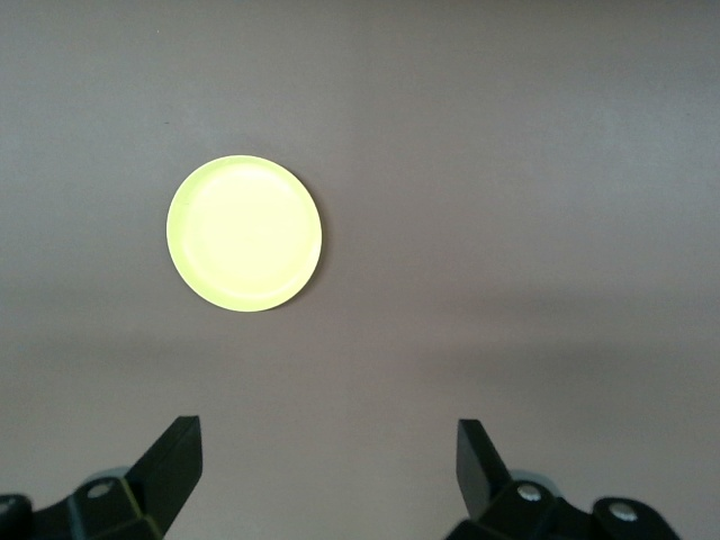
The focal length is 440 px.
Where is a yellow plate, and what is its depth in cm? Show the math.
Pixel: (243, 219)
Endpoints: (244, 155), (244, 311)
Apparent size = 311 − 155 = 156 px
True size ≈ 18.5 cm
Depth = focal length × true size / apparent size = 440 × 18.5 / 156 = 52.2 cm
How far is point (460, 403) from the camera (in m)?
0.553
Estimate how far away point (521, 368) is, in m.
0.543
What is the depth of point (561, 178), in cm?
50.8
